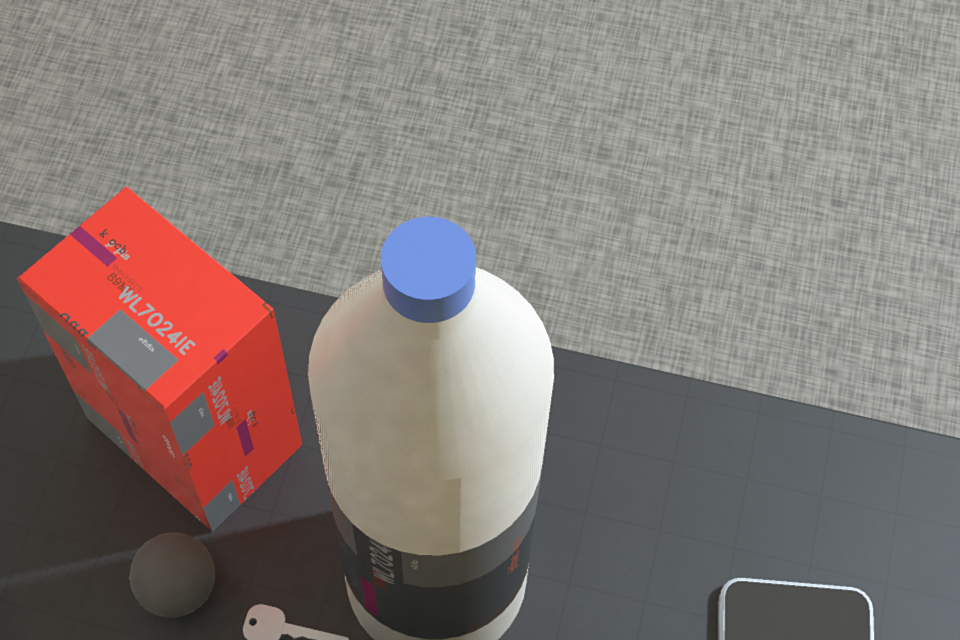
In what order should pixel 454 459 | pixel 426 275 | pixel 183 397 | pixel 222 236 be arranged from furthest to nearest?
1. pixel 222 236
2. pixel 183 397
3. pixel 454 459
4. pixel 426 275

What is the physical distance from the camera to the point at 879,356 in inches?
73.98

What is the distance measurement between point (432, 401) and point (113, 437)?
31.5 cm

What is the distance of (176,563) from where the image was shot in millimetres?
731

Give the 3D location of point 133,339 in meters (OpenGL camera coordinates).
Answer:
(-0.145, -0.008, -0.663)

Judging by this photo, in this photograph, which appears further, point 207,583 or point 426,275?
point 207,583

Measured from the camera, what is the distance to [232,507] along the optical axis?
0.779 metres

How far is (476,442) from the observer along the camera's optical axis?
539 mm

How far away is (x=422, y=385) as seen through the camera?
0.522 m

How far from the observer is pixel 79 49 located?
2068 mm

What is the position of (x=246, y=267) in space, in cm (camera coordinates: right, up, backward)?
(-28.4, 6.4, -192.1)

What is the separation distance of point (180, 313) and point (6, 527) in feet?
0.610

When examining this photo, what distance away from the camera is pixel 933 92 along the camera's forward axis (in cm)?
205.9

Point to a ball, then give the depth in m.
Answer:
[172, 575], 0.729 m

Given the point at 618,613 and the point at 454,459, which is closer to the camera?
the point at 454,459

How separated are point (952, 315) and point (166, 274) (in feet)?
4.648

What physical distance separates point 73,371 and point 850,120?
148.6cm

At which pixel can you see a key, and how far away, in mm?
[278,626], 755 mm

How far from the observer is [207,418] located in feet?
2.258
